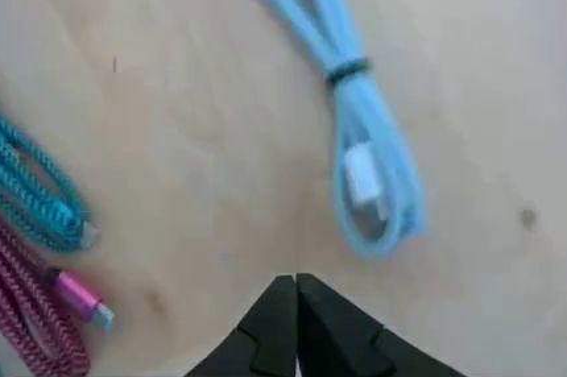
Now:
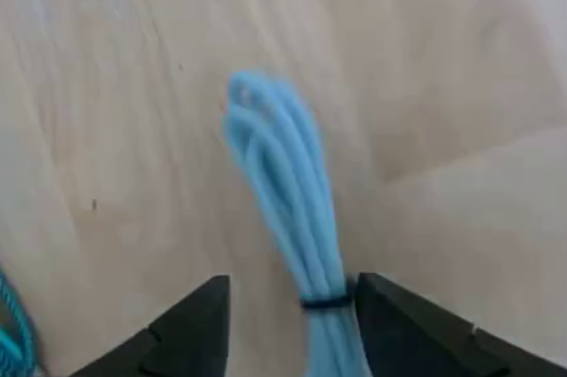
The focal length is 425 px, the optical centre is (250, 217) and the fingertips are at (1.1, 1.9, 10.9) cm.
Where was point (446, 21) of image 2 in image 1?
out of view
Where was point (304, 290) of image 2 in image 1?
[329, 63]
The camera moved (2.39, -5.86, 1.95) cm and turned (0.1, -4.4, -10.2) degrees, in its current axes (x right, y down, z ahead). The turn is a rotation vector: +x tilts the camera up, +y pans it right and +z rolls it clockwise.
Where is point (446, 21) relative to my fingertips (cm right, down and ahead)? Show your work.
Match in image 1: out of view, so can't triangulate
Estimated depth ≈ 11.2 cm
Right of the camera = (x − centre x) × depth ÷ focal length = (446 − 250) × 11.2 ÷ 425 = 5.2 cm
Down from the camera = (y − centre y) × depth ÷ focal length = (21 − 217) × 11.2 ÷ 425 = -5.2 cm
Offset = (right, down, depth) − fingertips = (5.2, -5.2, 11.2) − (1.1, 1.9, 10.9) = (4.1, -7.1, 0.3) cm
Between the fingers? no
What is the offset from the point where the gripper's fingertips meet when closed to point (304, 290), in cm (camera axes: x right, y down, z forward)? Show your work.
Match in image 1: (329, 63)
Lens distortion: small
Corrected for the turn = (329, 63) rotated by (-0.1, 4.4, 10.2) degrees = (390, 80)
Shift in y = 80 − 290 = -210 px
Pixels from centre = 80 − 217 = -137 px
Depth = (focal length × move down − pixels from centre × move ahead) ÷ shift = (425 × (-5.86) − (-137) × 1.95) ÷ (-210) = (-2490.5 − (-267.15)) ÷ (-210) = -2223.35 ÷ (-210) = 10.6 cm
Right of the camera = (x − centre x) × depth ÷ focal length = (304 − 250) × 10.6 ÷ 425 = 1.3 cm
Down from the camera = (y − centre y) × depth ÷ focal length = (290 − 217) × 10.6 ÷ 425 = 1.8 cm
Offset = (right, down, depth) − fingertips = (1.3, 1.8, 10.6) − (1.1, 1.9, 10.9) = (0.2, -0.1, -0.3) cm
Between the fingers? yes
